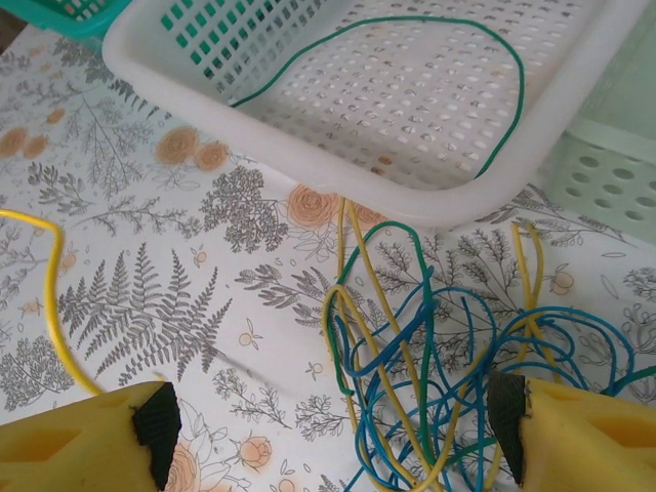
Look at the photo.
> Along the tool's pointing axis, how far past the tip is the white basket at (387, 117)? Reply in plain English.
Projected onto the approach axis, the distance from the fingertips to the white basket at (387, 117) comes to 0.230 m.
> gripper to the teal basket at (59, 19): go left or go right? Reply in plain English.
The teal basket at (59, 19) lies to the gripper's left.
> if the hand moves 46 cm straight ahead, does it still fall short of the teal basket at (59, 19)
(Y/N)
N.
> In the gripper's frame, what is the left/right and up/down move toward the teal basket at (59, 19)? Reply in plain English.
The in-plane displacement from the gripper axis to the teal basket at (59, 19) amounts to 0.184 m to the left and 0.097 m up.
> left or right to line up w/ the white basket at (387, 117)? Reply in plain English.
Relative to the end effector, the white basket at (387, 117) falls on the right.
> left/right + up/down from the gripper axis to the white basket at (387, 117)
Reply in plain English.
The in-plane displacement from the gripper axis to the white basket at (387, 117) amounts to 0.042 m to the right and 0.034 m up.
